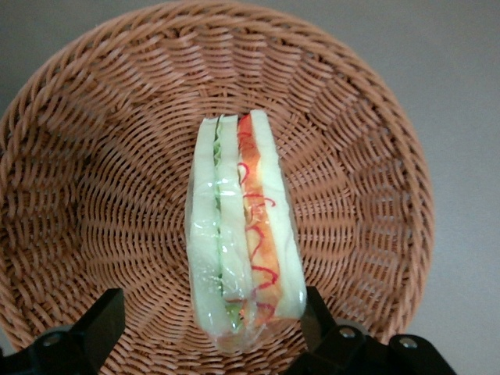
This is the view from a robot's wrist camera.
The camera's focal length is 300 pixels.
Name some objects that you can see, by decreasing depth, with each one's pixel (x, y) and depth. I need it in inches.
brown wicker basket: [97, 146]; 8.8 in
wrapped sandwich: [246, 272]; 5.5 in

